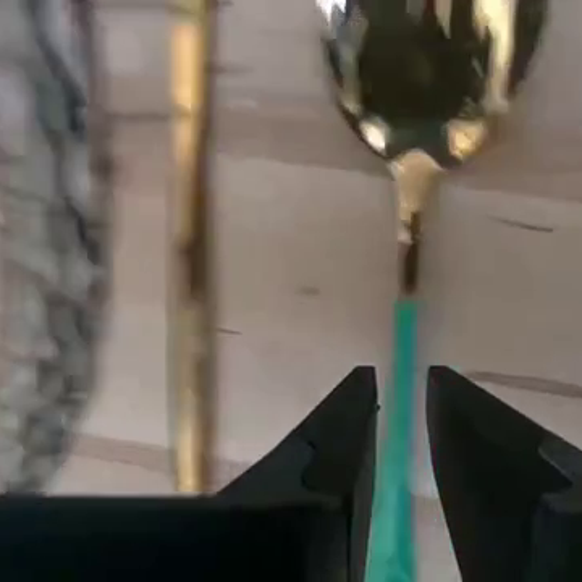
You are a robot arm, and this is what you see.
### Once the picture is given a quarter turn to the left, is the thin gold utensil located at <193, 243> positioned lower or higher than the teal-handled gold spoon located at <425, 73>?
lower

### If this photo were rotated 180 degrees, which side of the thin gold utensil located at <193, 243> would the teal-handled gold spoon located at <425, 73> be on: left or right?
left

